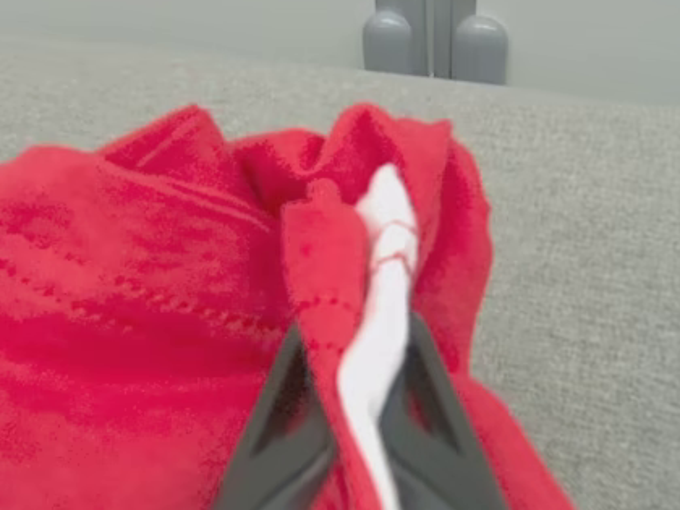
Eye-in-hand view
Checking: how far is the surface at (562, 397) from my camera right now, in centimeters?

18.5 centimeters

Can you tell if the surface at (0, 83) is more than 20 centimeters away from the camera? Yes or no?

yes

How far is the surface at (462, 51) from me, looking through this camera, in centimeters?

58.6 centimeters

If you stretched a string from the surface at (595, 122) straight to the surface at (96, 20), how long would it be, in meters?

0.509 meters

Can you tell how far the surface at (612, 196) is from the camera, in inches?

9.5 inches

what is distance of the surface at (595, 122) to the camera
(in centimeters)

27.7 centimeters

